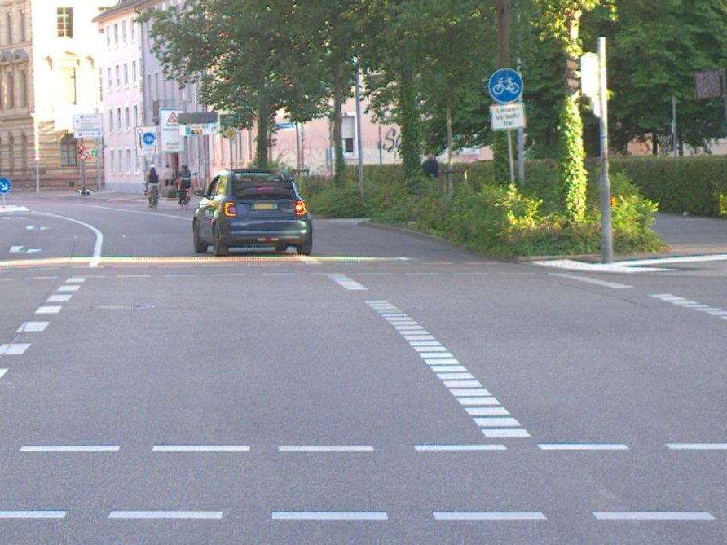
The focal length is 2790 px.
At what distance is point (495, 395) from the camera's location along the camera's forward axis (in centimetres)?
1871

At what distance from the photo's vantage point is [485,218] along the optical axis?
5104cm

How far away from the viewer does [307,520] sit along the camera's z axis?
12.2 meters

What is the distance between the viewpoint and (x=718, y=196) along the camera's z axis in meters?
61.0

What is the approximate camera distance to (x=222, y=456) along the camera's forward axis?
14899 mm

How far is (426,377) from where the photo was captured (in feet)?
66.6

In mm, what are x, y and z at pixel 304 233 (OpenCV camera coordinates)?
(-997, -653, 47350)

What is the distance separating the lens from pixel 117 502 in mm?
12762

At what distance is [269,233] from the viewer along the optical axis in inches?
1864

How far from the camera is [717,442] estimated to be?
617 inches
